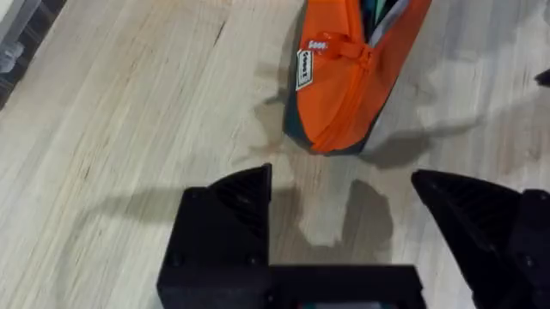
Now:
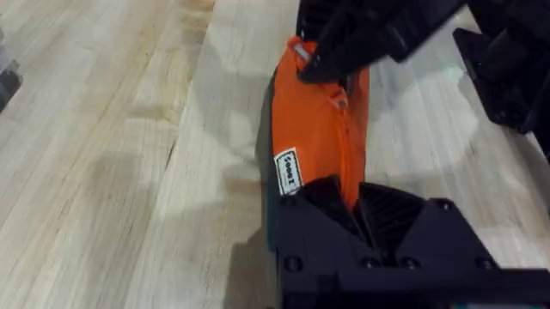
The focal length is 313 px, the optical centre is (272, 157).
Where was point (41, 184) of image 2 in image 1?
[116, 39]
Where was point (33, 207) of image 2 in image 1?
[110, 56]
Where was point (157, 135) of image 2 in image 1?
[211, 12]
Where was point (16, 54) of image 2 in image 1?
out of view
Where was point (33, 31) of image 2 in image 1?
out of view
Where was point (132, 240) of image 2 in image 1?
[181, 97]
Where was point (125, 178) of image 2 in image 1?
[180, 47]
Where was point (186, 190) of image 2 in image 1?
[228, 66]
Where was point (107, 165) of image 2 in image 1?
[167, 32]
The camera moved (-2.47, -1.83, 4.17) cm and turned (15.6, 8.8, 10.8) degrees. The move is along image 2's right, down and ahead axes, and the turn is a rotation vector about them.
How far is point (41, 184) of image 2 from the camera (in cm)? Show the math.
Same point in image 1: (116, 39)
Lens distortion: small
With the camera's turn undone = (116, 39) rotated by (-15.6, -8.8, -10.8) degrees = (48, 159)
Parallax in y = 159 − 184 = -25 px
Pixels from centre = 159 − 157 = 2 px
Depth = (focal length × move down − pixels from centre × move ahead) ÷ parallax = (313 × (-1.83) − 2 × 4.17) ÷ (-25) = (-572.79 − 8.34) ÷ (-25) = -581.13 ÷ (-25) = 23.2 cm
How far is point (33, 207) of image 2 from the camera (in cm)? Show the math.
Same point in image 1: (110, 56)
Lens distortion: small
With the camera's turn undone = (110, 56) rotated by (-15.6, -8.8, -10.8) degrees = (42, 177)
Parallax in y = 177 − 207 = -30 px
Pixels from centre = 177 − 157 = 20 px
Depth = (focal length × move down − pixels from centre × move ahead) ÷ parallax = (313 × (-1.83) − 20 × 4.17) ÷ (-30) = (-572.79 − 83.4) ÷ (-30) = -656.19 ÷ (-30) = 21.9 cm
